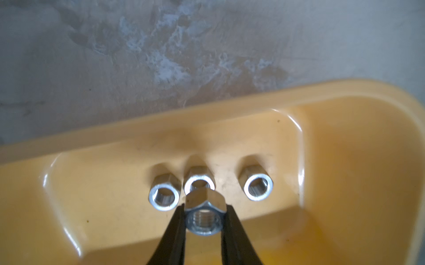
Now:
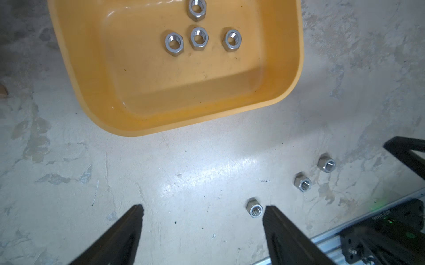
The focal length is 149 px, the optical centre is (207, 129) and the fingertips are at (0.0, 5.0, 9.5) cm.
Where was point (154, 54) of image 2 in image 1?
[131, 201]
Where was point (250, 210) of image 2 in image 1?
out of view
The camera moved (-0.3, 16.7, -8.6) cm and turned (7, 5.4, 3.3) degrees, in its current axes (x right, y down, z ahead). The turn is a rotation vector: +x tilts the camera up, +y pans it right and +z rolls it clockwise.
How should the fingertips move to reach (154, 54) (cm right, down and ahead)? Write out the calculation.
Match in image 1: (131, 201)
Lens distortion: small
Without the rotation = (131, 201) rotated by (-7, -5.4, -3.3) degrees = (111, 235)
Parallax in y = 235 − 54 = 181 px
Pixels from centre = 235 − 129 = 106 px
Depth = (focal length × move down − pixels from centre × move ahead) / parallax = (149 × 16.7 − 106 × (-8.6)) / 181 = (2488.3 − (-911.6)) / 181 = 3399.9 / 181 = 18.8 cm
Right of the camera ≈ -6.6 cm
Down from the camera ≈ -8.9 cm
Offset = (right, down, depth) − fingertips = (-6.6, -8.9, 18.8) − (0.0, 5.0, 9.5) = (-6.6, -13.9, 9.3) cm
If I closed now, would that point be between the fingertips? no
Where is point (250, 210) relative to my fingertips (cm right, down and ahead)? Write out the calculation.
Match in image 1: out of view, so can't triangulate
Depth ≈ 25.6 cm
Right of the camera ≈ 7.5 cm
Down from the camera ≈ 13.2 cm
Offset = (right, down, depth) − fingertips = (7.5, 13.2, 25.6) − (0.0, 5.0, 9.5) = (7.5, 8.2, 16.1) cm
If I closed now, would that point be between the fingertips? no
